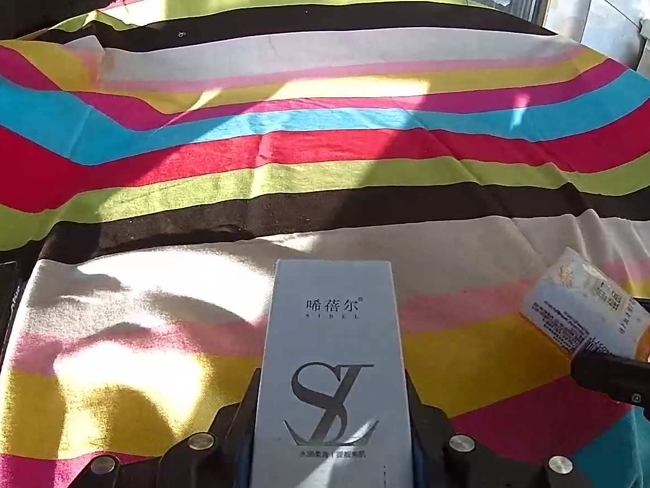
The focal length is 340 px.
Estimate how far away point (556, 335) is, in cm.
16.5
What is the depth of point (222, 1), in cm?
34.8
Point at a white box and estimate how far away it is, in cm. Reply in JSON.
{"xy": [333, 441], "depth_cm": 8.8}
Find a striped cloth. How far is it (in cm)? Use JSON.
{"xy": [163, 144], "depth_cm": 31.5}
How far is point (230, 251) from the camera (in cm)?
21.9
